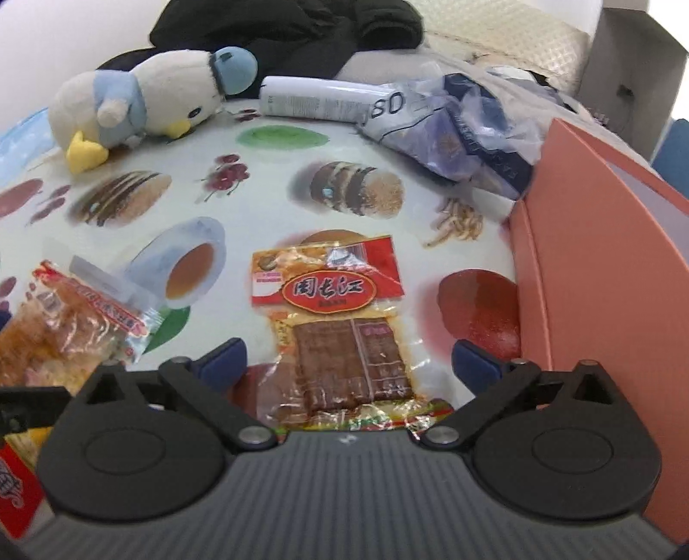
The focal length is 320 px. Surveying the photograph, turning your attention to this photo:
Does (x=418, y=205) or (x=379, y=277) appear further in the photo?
(x=418, y=205)

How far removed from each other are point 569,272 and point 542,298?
0.03 metres

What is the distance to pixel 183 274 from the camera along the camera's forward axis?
185mm

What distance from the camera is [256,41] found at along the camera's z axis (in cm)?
43.4

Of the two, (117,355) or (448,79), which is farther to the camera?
(448,79)

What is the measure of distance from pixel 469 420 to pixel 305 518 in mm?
41

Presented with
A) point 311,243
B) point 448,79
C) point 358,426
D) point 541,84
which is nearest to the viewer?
point 358,426

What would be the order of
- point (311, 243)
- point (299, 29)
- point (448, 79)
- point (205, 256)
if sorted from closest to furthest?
point (205, 256)
point (311, 243)
point (448, 79)
point (299, 29)

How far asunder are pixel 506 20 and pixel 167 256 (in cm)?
190.0

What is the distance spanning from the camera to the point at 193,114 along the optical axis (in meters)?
0.32

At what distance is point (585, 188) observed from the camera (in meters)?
0.14

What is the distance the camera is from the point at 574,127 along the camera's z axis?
8.49 inches

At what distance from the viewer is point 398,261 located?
0.22 metres

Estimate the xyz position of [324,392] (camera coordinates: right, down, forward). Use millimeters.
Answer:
(-12, 59, 143)

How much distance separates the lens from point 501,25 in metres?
1.19

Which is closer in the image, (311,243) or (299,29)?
(311,243)

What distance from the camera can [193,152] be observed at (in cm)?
30.6

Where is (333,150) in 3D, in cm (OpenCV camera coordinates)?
(-1.7, -13.1, 33.9)

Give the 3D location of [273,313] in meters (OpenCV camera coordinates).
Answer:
(-0.043, 0.026, 0.175)

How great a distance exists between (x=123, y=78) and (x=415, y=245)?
13.90 inches

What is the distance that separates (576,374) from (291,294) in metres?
0.15

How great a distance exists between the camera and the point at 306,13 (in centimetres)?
51.3

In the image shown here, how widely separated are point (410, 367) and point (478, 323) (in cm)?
6.1
